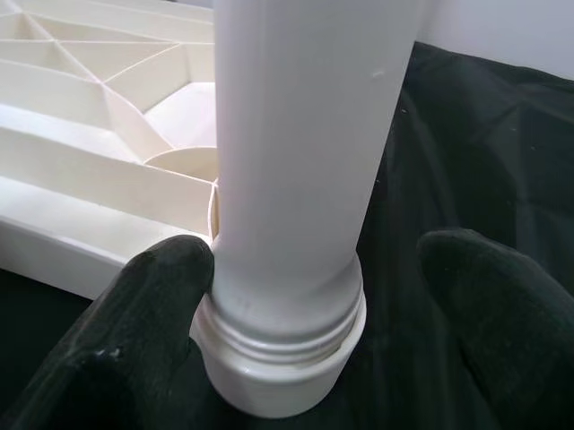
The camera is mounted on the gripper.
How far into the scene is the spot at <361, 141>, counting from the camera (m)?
It's roughly 0.068 m from the lens.
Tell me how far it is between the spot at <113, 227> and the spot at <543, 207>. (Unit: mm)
255 mm
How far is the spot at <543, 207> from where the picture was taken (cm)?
The depth is 23.4 cm.
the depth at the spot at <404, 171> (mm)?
254 mm.
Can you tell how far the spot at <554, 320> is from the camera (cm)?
Maybe 6.0 cm.
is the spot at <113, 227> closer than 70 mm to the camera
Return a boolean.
False
